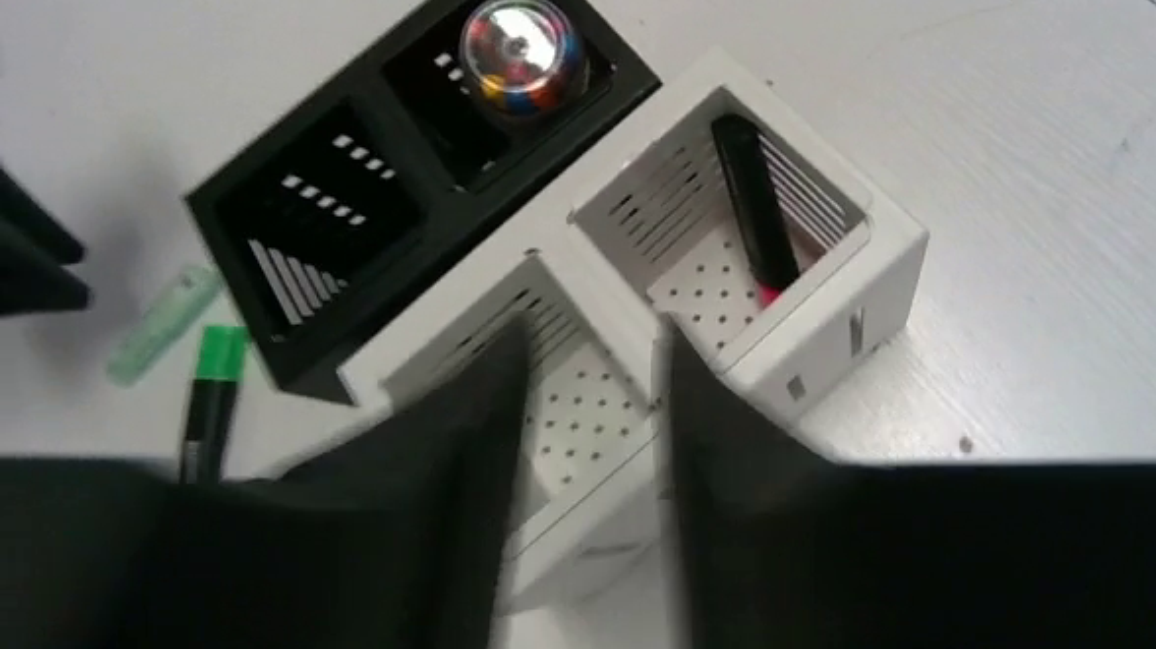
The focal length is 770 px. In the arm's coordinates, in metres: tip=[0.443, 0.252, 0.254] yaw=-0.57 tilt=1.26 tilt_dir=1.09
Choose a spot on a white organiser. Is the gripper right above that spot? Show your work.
White organiser: pixel (626, 242)
Where the gripper would land: (743, 450)
Gap right in the picture ≈ -0.037 m
Gap up in the picture ≈ 0.077 m
Picture right, in the arm's axes = (cos(yaw), sin(yaw)) = (cos(-0.57), sin(-0.57)) = (0.842, -0.540)
Picture up, in the arm's axes = (-sin(yaw), cos(yaw)) = (0.540, 0.842)
Move = gap right · picture right + gap up · picture up = -0.037 · (0.842, -0.540) + 0.077 · (0.540, 0.842) = (0.010, 0.085) m
Goal = tip + move = (0.443, 0.252) + (0.010, 0.085) = (0.453, 0.337) m
Distance to move = √(0.010² + 0.085²) = 0.086 m
Lined up (within 0.02 m)? 0.086 ≥ 0.02, so no
